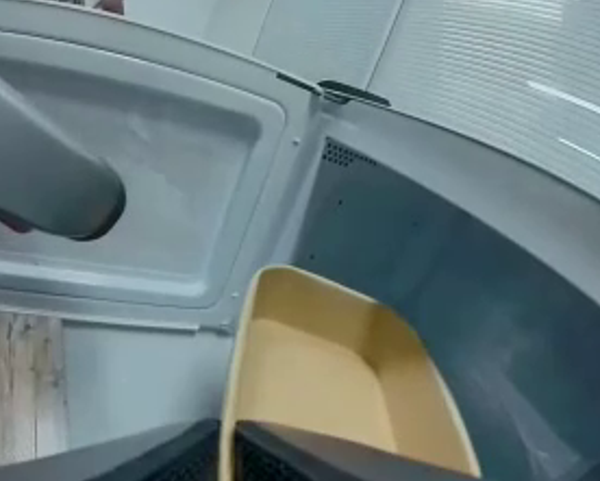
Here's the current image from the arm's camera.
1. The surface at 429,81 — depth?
106.1 cm
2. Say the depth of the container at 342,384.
18.1 cm
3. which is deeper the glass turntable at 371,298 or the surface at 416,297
not in the image
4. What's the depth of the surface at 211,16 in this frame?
252.4 cm
